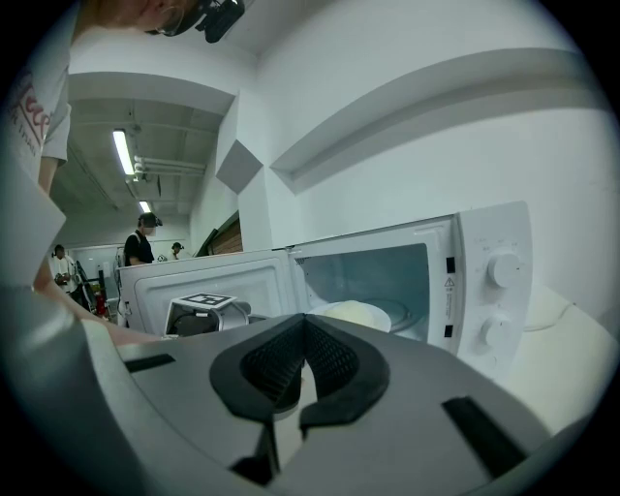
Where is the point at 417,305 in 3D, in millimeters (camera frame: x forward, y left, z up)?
(321, -286, -163)

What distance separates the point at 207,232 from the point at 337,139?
237.9 cm

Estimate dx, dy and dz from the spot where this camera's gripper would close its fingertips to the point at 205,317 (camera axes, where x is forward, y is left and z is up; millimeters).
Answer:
(23, 104, -26)

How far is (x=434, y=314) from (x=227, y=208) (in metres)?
1.668

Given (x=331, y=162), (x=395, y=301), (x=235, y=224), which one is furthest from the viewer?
(x=235, y=224)

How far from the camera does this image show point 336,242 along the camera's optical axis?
27.9 cm

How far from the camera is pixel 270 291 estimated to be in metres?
0.329

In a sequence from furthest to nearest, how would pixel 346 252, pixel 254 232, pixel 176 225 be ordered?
pixel 176 225, pixel 254 232, pixel 346 252

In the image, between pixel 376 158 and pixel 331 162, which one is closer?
pixel 376 158

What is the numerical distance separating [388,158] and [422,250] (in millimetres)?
372

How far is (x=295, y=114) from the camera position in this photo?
572mm

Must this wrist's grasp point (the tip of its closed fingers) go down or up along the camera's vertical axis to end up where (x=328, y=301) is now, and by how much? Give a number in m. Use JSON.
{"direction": "down", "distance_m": 0.136}

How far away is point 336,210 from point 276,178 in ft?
1.279

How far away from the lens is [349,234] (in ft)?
0.850

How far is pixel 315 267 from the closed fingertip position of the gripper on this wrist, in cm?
34.2

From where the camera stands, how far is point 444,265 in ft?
0.529

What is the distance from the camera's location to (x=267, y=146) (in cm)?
73.4

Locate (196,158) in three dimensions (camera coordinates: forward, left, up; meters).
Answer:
(2.295, 2.305, 1.761)

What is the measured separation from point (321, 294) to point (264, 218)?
0.496 m

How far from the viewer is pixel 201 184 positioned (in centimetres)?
262.7

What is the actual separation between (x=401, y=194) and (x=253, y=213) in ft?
2.501

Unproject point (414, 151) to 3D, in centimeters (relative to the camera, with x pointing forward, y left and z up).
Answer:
(41.4, -38.3, 34.0)

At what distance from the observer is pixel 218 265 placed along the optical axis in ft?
0.830

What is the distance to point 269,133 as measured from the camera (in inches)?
28.39

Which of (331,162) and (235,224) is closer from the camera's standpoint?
(331,162)

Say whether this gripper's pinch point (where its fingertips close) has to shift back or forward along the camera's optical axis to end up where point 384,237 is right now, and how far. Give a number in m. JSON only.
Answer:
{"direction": "forward", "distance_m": 0.112}
